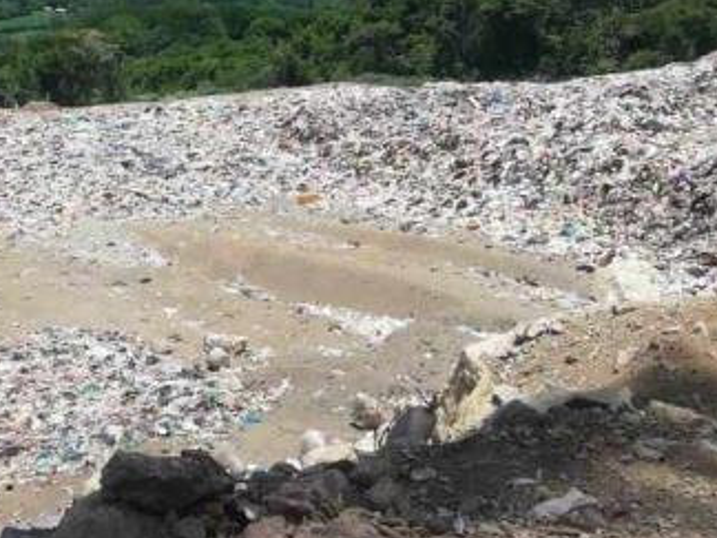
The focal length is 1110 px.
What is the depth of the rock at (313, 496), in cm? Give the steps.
Endpoints: (264, 494), (351, 494)
Physical size ~ 33.2 cm
Size in the image = 351 - 264 = 87 px
Distance = focal length * physical size / size in the image = 1110 * 33.2 / 87 = 423.6 cm
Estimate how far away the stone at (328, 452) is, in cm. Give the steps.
Endpoints: (300, 458), (355, 450)
Physical size ~ 32.6 cm
Size in the image = sqrt((355 - 300)**2 + (458 - 450)**2) = 56 px
Distance = focal length * physical size / size in the image = 1110 * 32.6 / 56 = 646.2 cm
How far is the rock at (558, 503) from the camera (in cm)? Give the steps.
Endpoints: (532, 517), (588, 494)
Physical size ~ 23.0 cm
Size in the image = sqrt((588 - 532)**2 + (517 - 494)**2) = 61 px
Distance = focal length * physical size / size in the image = 1110 * 23.0 / 61 = 418.5 cm
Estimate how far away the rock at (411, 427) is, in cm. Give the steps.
Endpoints: (383, 434), (434, 434)
Physical size ~ 29.2 cm
Size in the image = 434 - 383 = 51 px
Distance = focal length * physical size / size in the image = 1110 * 29.2 / 51 = 635.5 cm
